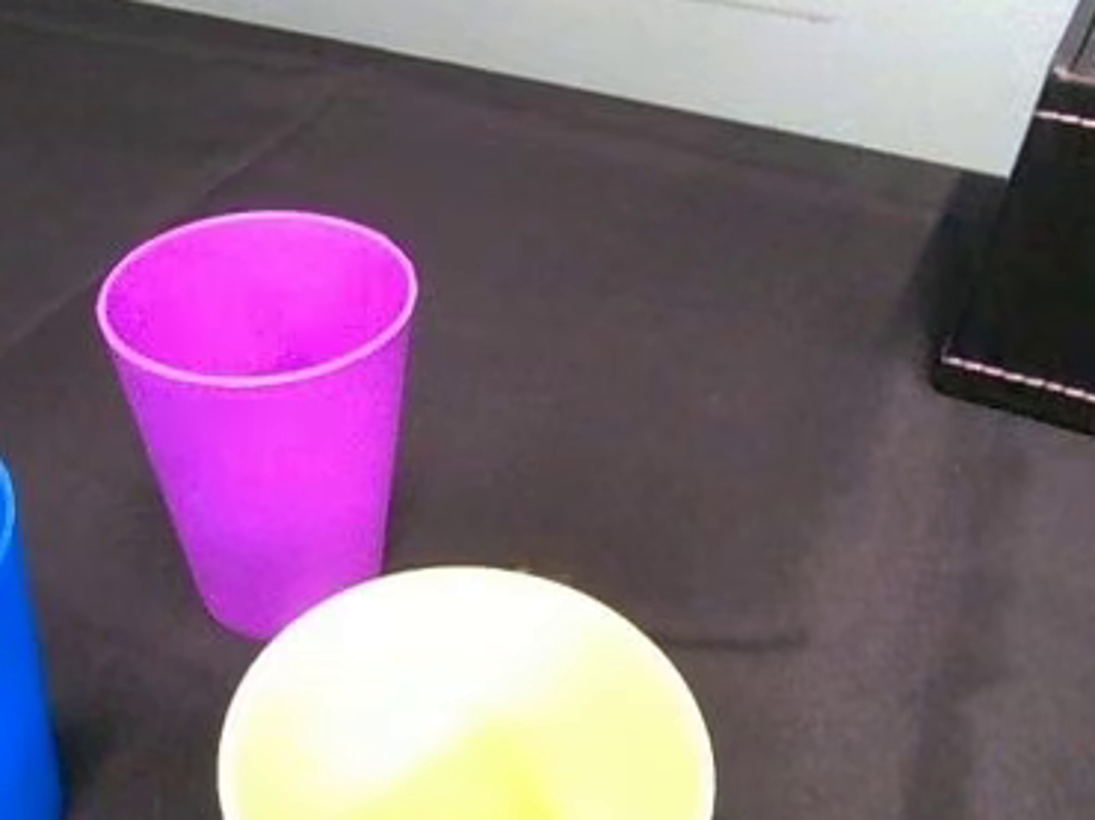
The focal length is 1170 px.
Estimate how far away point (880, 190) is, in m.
0.428
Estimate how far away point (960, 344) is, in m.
0.329
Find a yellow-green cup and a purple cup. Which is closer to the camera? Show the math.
Yellow-green cup: at (466, 759), depth: about 19.2 cm
Purple cup: at (255, 330), depth: about 27.6 cm
Comparison: 19.2 < 27.6
Closer to the camera: yellow-green cup
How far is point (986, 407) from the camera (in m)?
0.335
